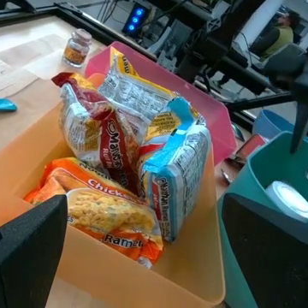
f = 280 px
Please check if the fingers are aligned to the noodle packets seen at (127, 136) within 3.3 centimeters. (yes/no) yes
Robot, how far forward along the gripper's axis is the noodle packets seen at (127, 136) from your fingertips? 14.8 centimeters
